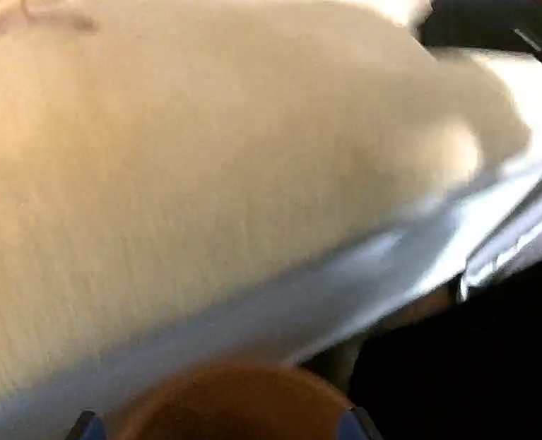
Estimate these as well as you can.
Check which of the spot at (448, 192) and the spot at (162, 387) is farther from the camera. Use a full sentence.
Depth comparison of the spot at (448, 192) and the spot at (162, 387): the farther is the spot at (162, 387).
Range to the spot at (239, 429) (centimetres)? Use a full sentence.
The distance between the lens and the spot at (239, 429) is 44.8 cm.
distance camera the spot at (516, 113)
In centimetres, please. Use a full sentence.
From where the picture was taken, the spot at (516, 113) is about 27.0 cm away.
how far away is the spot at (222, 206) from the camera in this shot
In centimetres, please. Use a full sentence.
The spot at (222, 206) sits 15.7 cm from the camera.
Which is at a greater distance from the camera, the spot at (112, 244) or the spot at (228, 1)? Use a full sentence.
Checking the spot at (112, 244) against the spot at (228, 1), the farther from the camera turns out to be the spot at (228, 1).
